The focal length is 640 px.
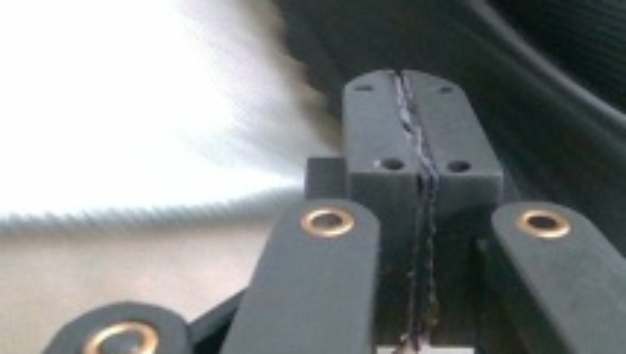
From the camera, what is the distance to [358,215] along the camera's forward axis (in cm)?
7.8

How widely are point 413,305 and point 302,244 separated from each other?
26mm

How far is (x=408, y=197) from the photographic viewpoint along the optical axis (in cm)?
8.5

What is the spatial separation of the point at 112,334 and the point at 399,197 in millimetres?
40

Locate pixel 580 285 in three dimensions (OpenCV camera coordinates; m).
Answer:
(0.028, 0.011, 0.065)

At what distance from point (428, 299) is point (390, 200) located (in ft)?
0.054

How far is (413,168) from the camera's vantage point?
0.086 metres

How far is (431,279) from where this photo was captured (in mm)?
90

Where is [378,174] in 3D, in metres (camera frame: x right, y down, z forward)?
(0.009, 0.000, 0.085)

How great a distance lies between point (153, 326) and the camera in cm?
6.2

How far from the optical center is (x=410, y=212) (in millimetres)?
86

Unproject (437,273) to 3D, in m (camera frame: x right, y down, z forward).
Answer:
(0.018, 0.013, 0.089)

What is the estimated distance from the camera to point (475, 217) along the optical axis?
8.6 cm

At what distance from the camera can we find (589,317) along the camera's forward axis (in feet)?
0.196

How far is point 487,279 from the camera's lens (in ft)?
0.262

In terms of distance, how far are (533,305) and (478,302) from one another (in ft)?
0.073
